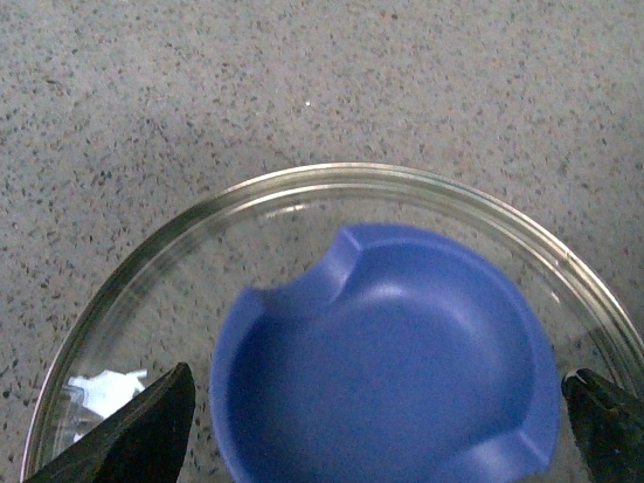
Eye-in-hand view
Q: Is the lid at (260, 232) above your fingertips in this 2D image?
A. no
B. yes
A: B
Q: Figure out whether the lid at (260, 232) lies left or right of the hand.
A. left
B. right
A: A
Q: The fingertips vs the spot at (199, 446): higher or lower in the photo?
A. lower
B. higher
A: B
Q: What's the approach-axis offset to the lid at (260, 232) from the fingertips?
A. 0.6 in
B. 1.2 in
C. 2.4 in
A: C
